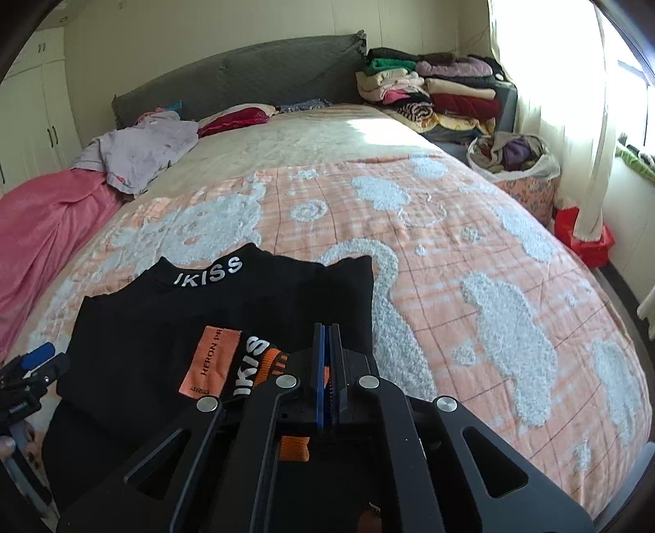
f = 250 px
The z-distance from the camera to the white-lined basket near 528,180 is 35.0 in.
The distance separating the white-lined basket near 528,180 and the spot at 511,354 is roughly 47.9 in.
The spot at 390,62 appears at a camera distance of 44.8 in.
